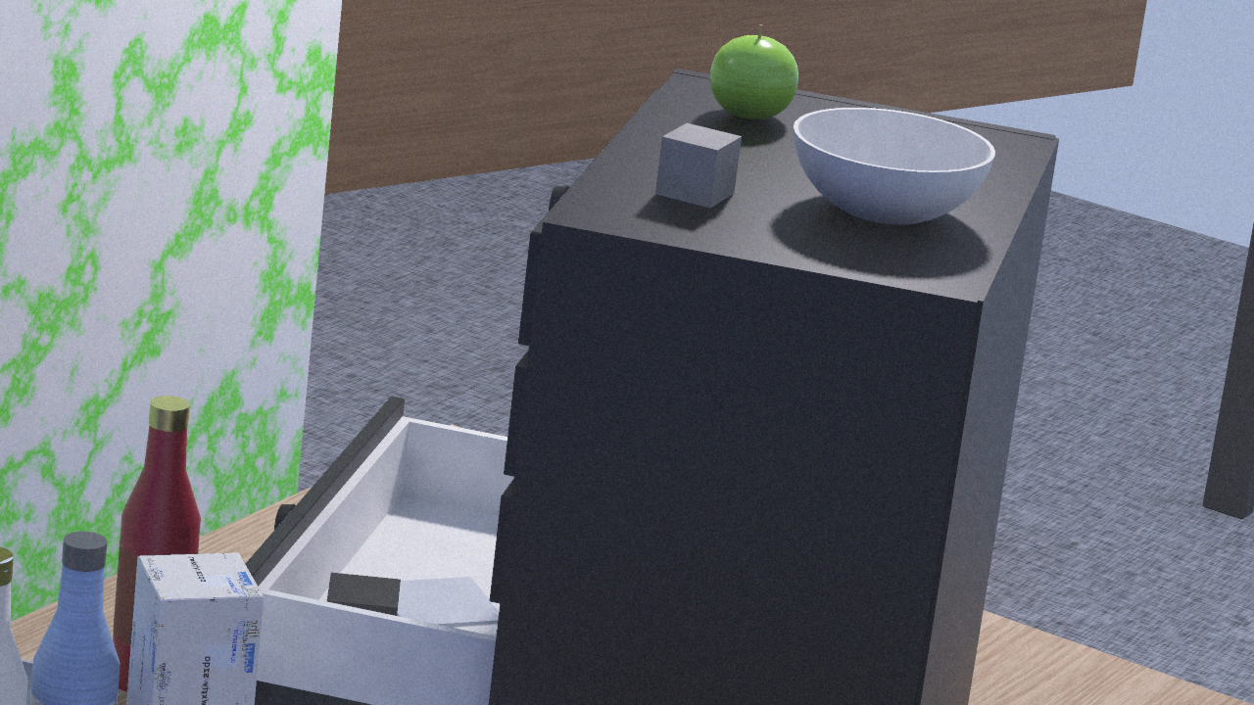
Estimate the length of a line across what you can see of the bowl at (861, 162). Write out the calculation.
Actual size ~ 12.8 cm
Endpoints: (797, 152), (982, 181)
Size in the image = sqrt((982 - 797)**2 + (181 - 152)**2) = 187 px
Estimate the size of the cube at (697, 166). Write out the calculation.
Actual size ~ 5.4 cm
Endpoints: (693, 203), (703, 127)
Size in the image = sqrt((703 - 693)**2 + (203 - 127)**2) = 77 px
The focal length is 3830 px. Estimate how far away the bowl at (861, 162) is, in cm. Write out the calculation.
Depth = focal length * actual size / size in the image = 3830 * 12.8 / 187 = 262.2 cm
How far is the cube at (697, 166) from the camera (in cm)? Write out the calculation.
Depth = focal length * actual size / size in the image = 3830 * 5.4 / 77 = 268.6 cm
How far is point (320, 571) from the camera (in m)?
2.86
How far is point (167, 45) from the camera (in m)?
3.29
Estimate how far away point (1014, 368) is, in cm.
286.5
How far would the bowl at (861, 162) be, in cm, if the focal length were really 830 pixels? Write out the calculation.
Depth = focal length * actual size / size in the image = 830 * 12.8 / 187 = 56.8 cm
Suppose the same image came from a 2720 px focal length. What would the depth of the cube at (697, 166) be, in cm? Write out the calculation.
Depth = focal length * actual size / size in the image = 2720 * 5.4 / 77 = 190.8 cm
